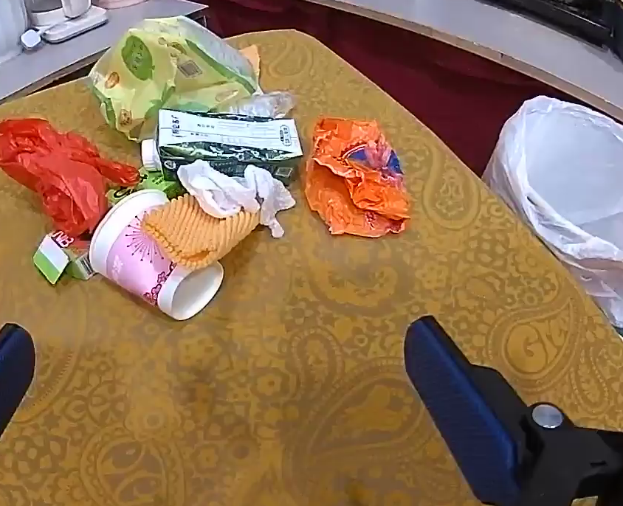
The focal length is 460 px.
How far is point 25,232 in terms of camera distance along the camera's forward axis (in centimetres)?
36.1

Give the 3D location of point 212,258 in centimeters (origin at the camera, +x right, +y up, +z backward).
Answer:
(-5.9, -0.4, -27.1)

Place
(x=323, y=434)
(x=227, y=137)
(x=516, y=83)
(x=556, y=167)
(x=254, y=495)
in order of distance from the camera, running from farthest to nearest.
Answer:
(x=516, y=83), (x=556, y=167), (x=227, y=137), (x=323, y=434), (x=254, y=495)

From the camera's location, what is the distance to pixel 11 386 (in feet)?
0.28

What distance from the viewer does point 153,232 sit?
26.2 cm

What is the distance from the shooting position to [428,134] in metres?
0.47

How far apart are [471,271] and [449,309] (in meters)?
0.04

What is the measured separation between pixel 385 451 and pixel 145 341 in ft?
0.59

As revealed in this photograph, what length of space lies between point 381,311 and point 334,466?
11.8 centimetres

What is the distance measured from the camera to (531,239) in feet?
1.22

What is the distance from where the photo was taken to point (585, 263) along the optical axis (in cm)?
35.4

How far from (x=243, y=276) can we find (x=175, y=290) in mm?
71

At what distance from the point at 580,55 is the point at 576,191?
230 mm

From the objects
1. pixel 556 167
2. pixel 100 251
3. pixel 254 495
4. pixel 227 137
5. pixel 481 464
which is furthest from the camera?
pixel 556 167

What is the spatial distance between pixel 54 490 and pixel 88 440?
0.04 metres

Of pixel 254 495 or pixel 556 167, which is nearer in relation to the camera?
pixel 254 495

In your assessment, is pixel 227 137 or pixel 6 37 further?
pixel 6 37

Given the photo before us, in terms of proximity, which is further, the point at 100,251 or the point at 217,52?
the point at 217,52

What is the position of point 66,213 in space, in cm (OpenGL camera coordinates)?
(-17.9, 2.6, -29.8)

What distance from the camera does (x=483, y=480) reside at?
0.254 feet

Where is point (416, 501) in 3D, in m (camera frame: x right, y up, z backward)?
(0.070, -0.151, -0.243)

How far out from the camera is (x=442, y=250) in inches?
14.40

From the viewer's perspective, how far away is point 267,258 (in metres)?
0.36
